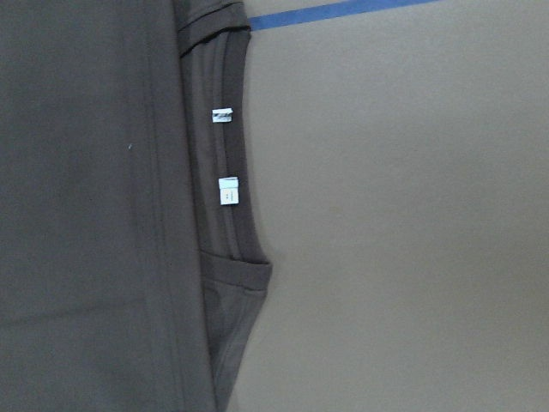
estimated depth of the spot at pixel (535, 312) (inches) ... 9.7
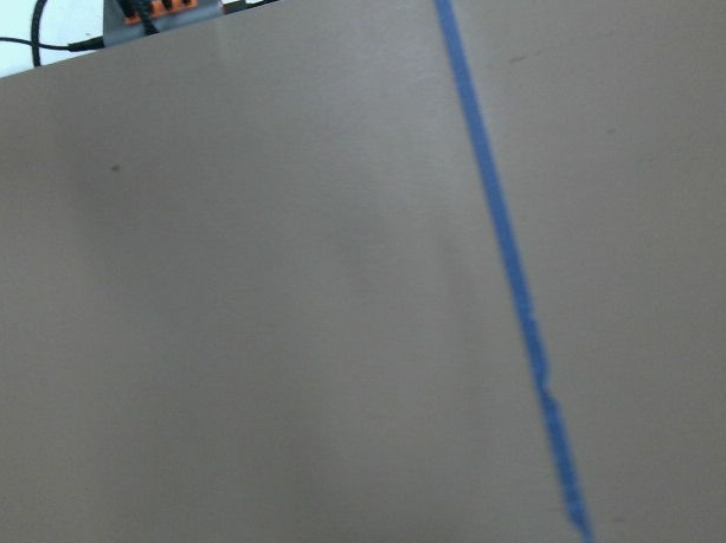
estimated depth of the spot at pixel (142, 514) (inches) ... 11.9
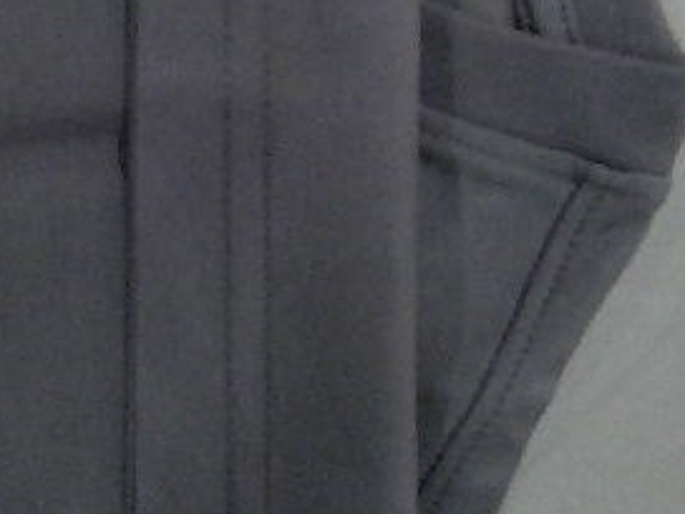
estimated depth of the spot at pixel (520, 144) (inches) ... 7.7
